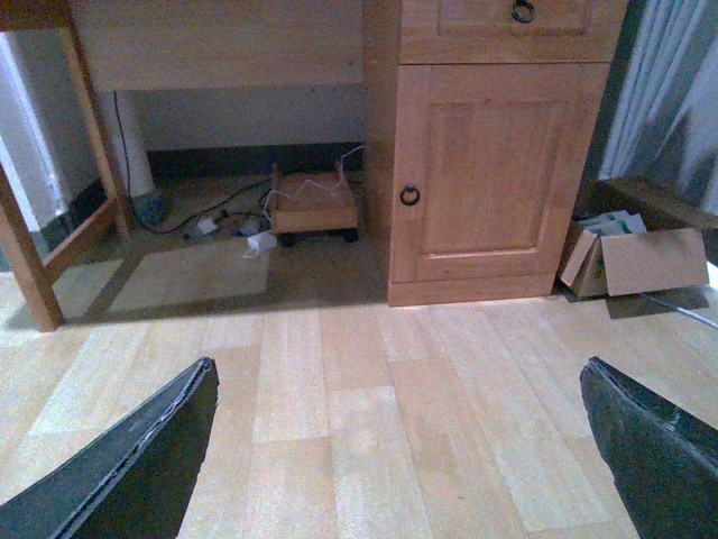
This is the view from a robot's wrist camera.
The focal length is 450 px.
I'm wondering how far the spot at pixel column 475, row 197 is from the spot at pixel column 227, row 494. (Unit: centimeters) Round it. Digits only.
72
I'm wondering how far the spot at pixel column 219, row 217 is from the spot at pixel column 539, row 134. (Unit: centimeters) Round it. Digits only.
105
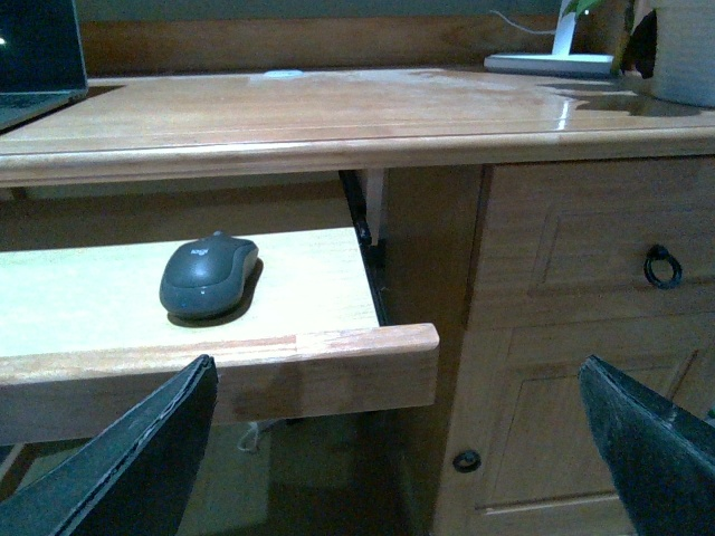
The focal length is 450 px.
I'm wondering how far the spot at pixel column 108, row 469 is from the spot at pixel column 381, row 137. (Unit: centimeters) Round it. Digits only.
34
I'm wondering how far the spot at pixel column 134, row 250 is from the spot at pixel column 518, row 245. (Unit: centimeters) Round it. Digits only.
35
